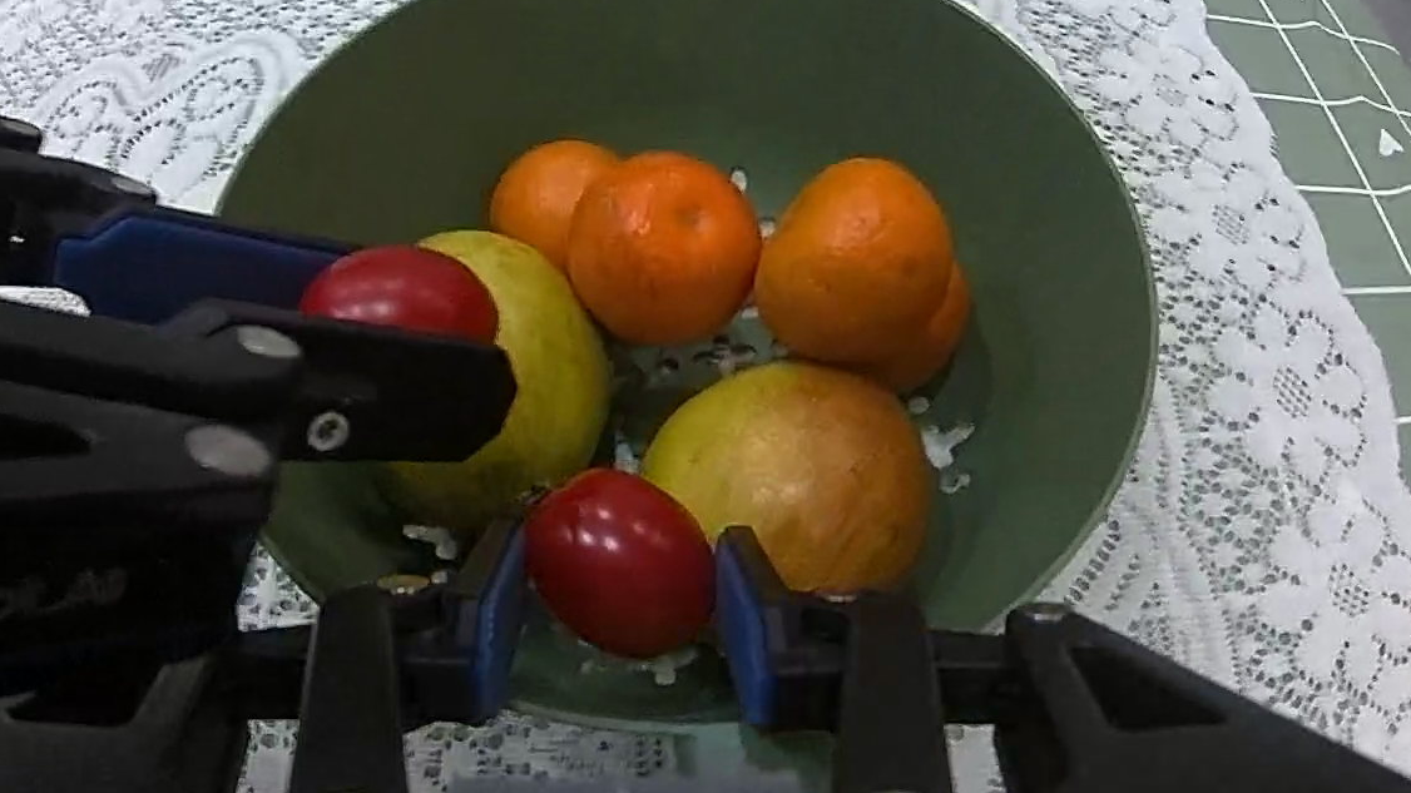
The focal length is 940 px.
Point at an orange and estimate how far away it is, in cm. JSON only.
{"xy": [662, 237], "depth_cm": 20.1}
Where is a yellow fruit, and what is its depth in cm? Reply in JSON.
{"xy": [795, 452], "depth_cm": 17.7}
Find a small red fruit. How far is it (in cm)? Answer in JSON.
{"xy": [620, 565], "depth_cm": 14.1}
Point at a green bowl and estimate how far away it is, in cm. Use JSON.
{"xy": [773, 62], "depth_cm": 24.6}
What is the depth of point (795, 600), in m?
0.111
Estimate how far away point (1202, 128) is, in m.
0.296
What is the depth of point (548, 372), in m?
0.199
